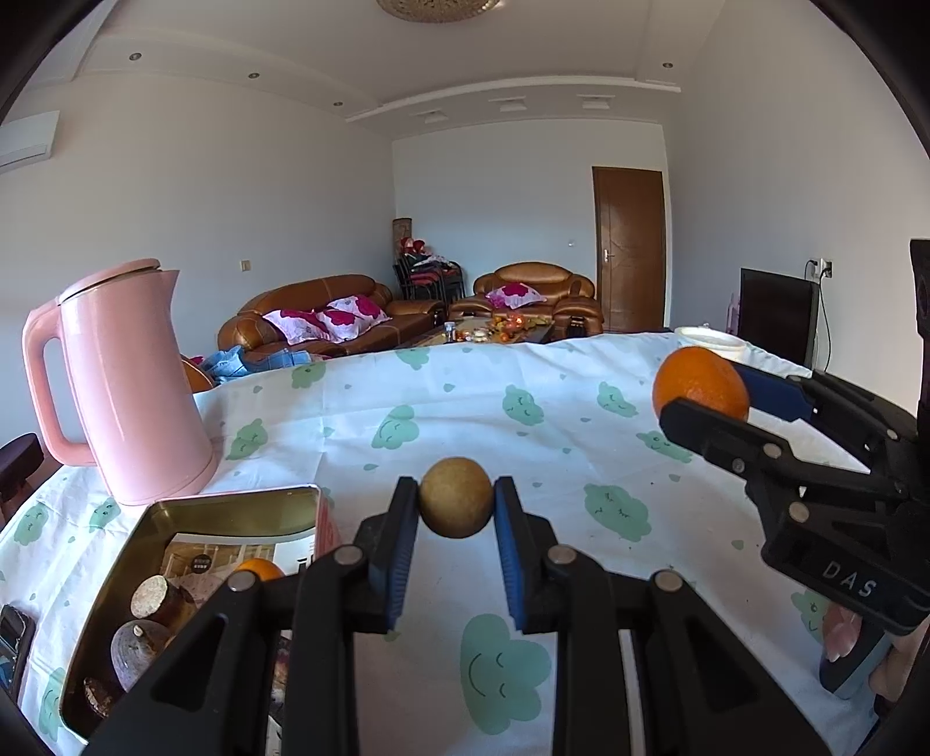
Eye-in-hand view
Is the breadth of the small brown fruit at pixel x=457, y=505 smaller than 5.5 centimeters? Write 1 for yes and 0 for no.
1
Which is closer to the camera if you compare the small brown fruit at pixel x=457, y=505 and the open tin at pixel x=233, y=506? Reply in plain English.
Of the open tin at pixel x=233, y=506 and the small brown fruit at pixel x=457, y=505, the one nearer the lens is the small brown fruit.
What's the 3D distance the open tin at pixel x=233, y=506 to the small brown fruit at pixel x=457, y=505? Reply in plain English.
The distance separating the open tin at pixel x=233, y=506 and the small brown fruit at pixel x=457, y=505 is roughly 18.8 centimeters.
